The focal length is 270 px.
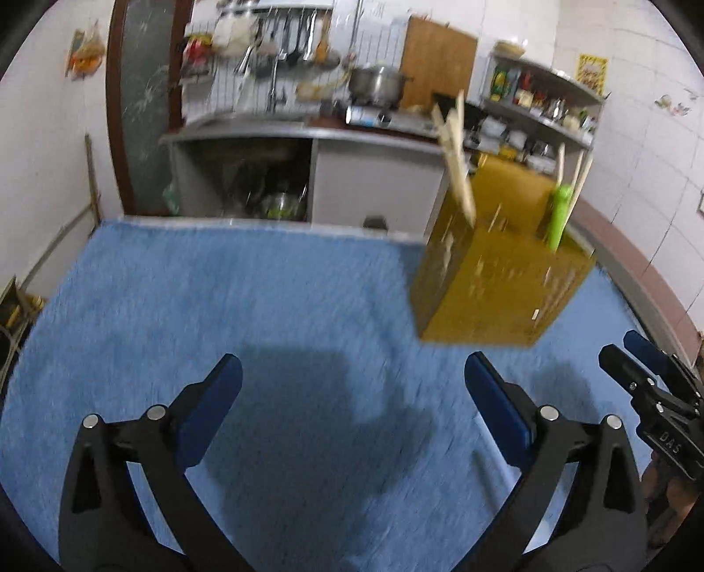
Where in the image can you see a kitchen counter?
(352, 132)

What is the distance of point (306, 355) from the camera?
0.713 feet

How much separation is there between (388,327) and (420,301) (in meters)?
0.046

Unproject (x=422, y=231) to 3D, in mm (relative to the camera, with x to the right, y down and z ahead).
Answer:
(353, -244, 1310)

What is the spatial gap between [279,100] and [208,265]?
1.270 m

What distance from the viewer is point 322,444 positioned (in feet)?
0.539

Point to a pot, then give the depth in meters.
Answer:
[379,82], 0.897 meters

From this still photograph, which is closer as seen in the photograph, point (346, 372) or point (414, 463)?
point (414, 463)

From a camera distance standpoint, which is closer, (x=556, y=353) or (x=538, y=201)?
(x=538, y=201)

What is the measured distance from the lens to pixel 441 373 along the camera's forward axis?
0.223m

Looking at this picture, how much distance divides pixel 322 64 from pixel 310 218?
32.91 inches

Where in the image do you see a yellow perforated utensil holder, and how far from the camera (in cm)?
(497, 286), 20.1 cm

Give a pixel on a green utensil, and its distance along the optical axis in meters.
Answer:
(559,216), 0.215 meters

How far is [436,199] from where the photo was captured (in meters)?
1.176

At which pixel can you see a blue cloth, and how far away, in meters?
(220,308), 0.236 meters

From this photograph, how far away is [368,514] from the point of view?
0.129m

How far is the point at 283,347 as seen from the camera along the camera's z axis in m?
0.219

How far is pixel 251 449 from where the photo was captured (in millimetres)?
152

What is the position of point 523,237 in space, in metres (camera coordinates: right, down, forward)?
(0.125, -0.031, 0.168)

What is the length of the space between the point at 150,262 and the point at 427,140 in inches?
41.28

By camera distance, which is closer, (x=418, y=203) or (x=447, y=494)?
(x=447, y=494)

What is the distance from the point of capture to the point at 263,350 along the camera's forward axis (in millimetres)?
214
